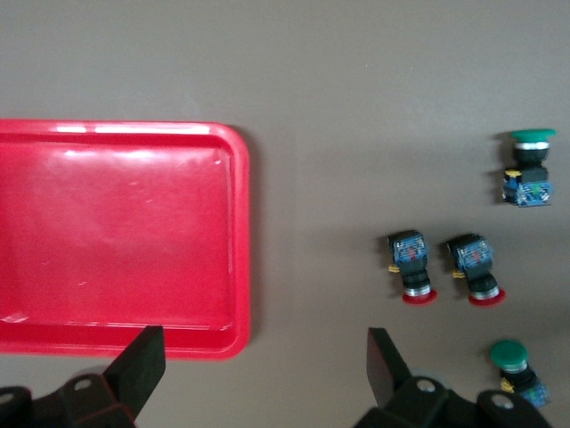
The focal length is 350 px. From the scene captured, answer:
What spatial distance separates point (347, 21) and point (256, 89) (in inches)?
4.54

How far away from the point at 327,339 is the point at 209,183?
0.23 meters

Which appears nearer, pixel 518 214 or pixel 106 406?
pixel 106 406

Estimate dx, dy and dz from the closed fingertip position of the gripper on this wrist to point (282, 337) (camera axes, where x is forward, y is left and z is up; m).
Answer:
(0.258, -0.004, -0.084)

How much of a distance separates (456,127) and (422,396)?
1.115 feet

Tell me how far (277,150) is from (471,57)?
0.733 feet

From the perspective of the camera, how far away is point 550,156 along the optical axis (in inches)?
14.77

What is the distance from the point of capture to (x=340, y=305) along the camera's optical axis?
413 mm

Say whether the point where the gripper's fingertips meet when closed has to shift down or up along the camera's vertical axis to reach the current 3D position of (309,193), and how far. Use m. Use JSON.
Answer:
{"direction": "up", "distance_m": 0.089}

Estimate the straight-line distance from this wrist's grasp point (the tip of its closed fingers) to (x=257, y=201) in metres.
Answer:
0.24

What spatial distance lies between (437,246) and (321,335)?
0.17m

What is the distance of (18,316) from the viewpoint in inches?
16.48

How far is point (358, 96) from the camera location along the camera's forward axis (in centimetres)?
36.4

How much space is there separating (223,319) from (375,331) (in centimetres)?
30.3

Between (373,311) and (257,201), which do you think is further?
(373,311)

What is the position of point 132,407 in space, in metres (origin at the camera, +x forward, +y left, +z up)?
(0.123, 0.056, -0.068)

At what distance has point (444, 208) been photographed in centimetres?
38.9

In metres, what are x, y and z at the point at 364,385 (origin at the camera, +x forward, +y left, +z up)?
(0.435, -0.097, -0.212)

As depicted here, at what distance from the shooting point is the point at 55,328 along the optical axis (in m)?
0.42

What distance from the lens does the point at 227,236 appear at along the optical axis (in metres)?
0.40

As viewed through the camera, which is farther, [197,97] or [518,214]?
[518,214]

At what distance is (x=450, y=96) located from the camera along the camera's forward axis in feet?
1.19

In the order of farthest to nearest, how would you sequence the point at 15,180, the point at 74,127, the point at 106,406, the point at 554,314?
the point at 554,314 > the point at 15,180 > the point at 74,127 > the point at 106,406

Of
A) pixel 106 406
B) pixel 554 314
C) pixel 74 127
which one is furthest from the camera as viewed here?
pixel 554 314

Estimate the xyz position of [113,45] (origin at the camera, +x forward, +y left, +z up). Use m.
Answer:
(0.356, 0.181, 0.179)

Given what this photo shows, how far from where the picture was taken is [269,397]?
0.44 meters

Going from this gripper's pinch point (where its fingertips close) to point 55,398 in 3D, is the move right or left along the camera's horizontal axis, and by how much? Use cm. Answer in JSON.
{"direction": "left", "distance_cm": 6.0}
